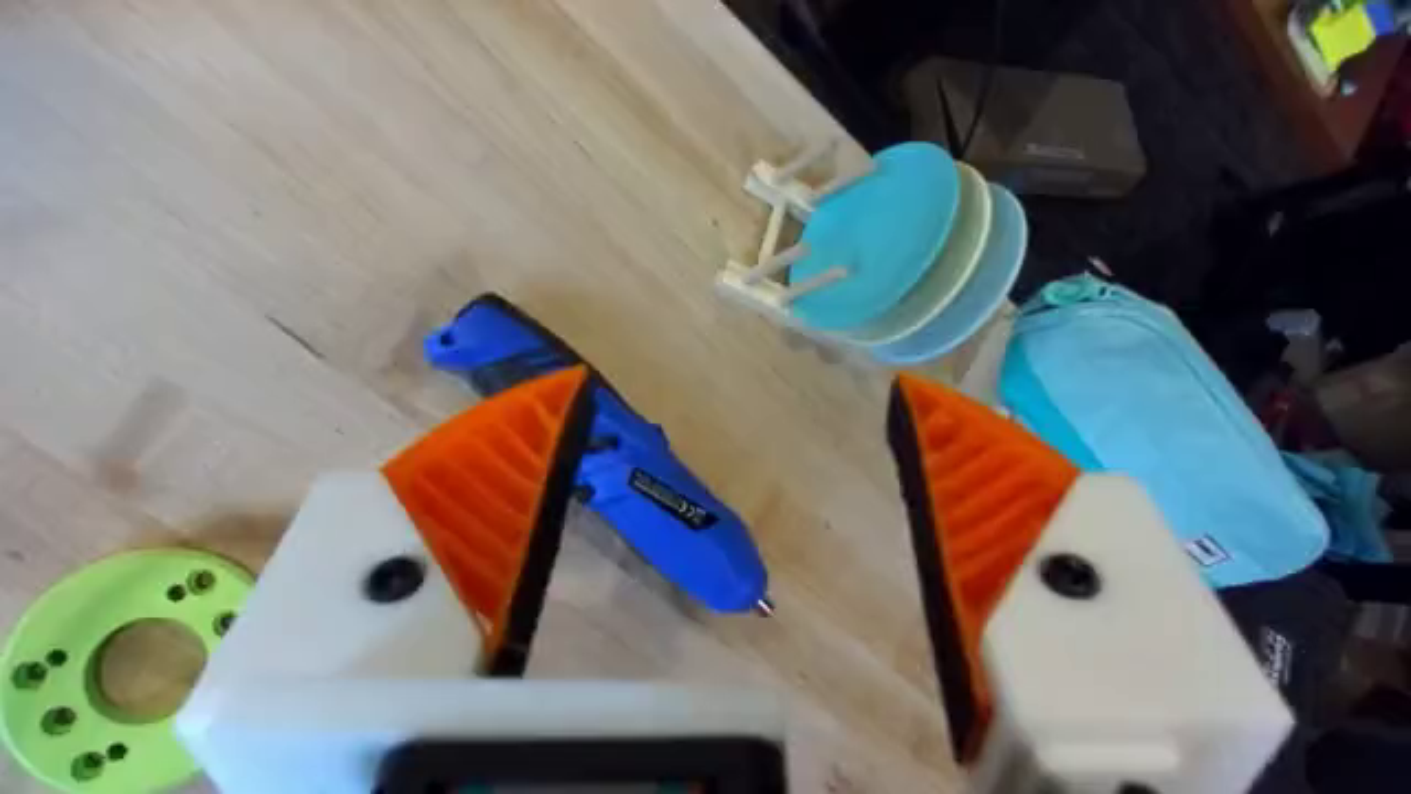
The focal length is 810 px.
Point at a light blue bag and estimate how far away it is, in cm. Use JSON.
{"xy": [1114, 387], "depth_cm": 44.9}
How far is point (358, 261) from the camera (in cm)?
37.5
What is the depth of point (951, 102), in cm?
169.1
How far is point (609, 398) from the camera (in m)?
0.39
